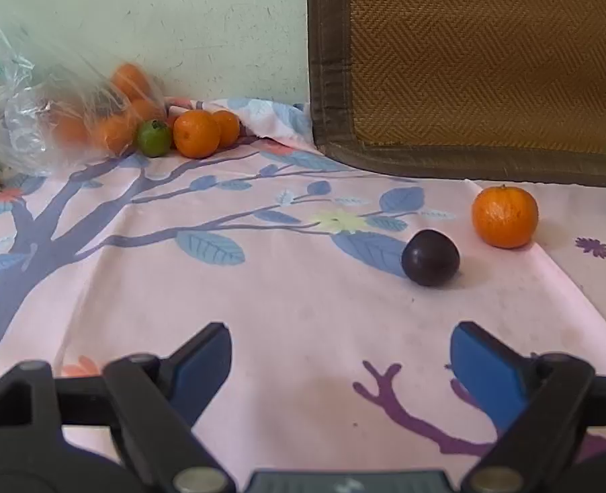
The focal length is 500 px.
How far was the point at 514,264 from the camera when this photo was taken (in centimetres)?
25.8

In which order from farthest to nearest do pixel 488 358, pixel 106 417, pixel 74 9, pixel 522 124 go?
pixel 522 124, pixel 74 9, pixel 488 358, pixel 106 417

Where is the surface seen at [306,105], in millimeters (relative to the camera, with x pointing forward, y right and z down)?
(434, 2, -124)

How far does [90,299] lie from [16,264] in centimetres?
6.0

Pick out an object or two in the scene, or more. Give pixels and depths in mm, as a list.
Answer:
- glossy tangerine [504, 215]: 261 mm
- pink cloth [202, 291]: 229 mm
- round dark plum [430, 257]: 231 mm

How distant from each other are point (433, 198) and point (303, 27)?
20.0cm

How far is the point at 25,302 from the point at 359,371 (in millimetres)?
154

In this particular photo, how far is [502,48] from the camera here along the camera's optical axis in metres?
0.399

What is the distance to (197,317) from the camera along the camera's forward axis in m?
0.213

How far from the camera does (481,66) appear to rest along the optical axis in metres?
0.412

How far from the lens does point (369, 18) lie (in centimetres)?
39.4

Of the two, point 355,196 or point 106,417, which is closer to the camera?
point 106,417

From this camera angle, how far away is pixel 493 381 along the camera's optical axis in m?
0.105

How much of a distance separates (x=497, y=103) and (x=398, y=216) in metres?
0.212

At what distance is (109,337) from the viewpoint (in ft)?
0.642

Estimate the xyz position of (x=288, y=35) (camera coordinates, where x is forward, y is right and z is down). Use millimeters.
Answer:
(415, -15, -185)

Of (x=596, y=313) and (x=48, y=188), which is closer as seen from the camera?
(x=596, y=313)

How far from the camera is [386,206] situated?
1.045 feet
